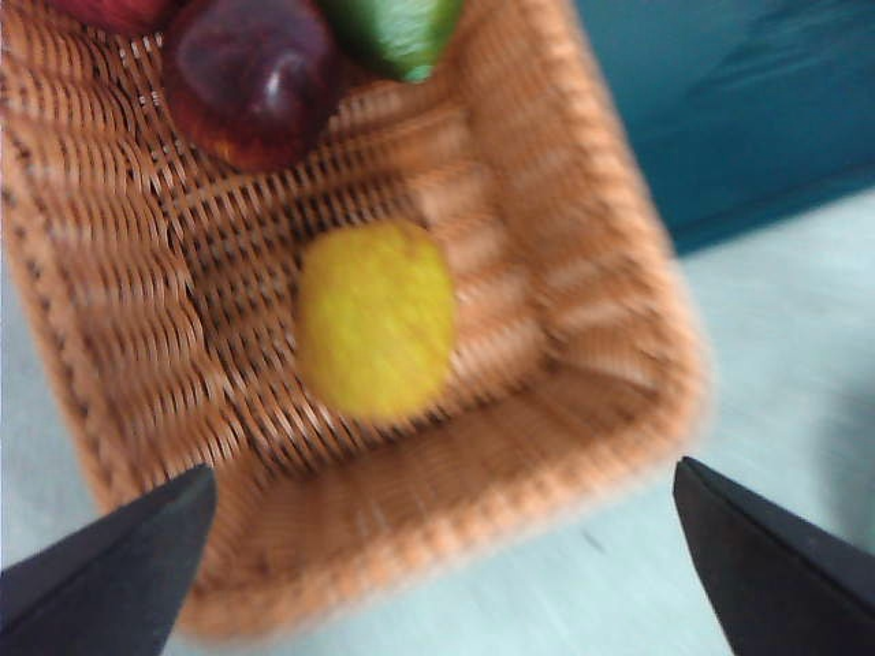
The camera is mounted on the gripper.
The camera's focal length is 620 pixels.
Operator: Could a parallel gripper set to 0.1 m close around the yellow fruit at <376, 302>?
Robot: Yes
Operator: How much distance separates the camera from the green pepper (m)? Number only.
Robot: 0.225
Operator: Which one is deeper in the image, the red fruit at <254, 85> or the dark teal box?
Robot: dark teal box
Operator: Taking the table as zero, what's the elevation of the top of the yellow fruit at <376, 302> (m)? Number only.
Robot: 0.059
